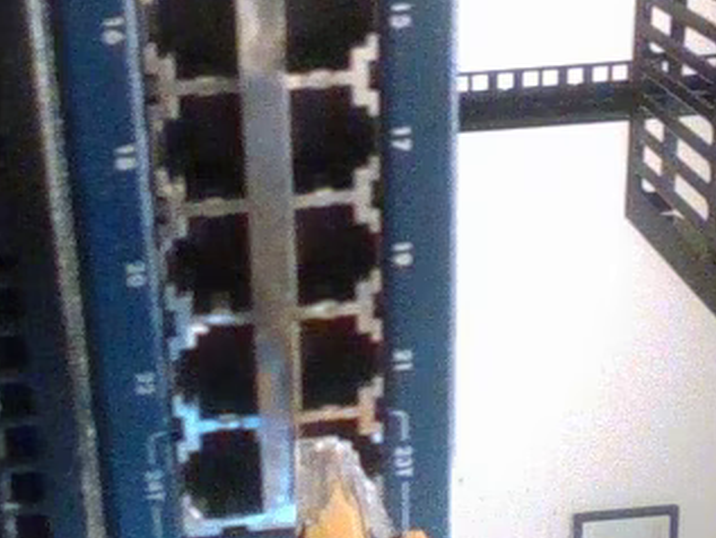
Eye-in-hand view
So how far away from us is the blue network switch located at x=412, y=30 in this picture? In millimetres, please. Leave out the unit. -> 153
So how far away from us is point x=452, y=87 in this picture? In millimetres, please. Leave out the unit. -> 156
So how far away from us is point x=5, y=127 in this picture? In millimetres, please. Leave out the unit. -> 141
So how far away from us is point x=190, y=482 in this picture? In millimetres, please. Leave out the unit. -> 172
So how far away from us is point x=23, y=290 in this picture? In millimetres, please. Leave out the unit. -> 148
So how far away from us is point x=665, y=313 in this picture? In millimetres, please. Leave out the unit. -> 3225
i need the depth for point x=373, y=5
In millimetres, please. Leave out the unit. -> 152
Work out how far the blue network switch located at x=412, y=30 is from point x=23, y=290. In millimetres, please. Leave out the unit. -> 51
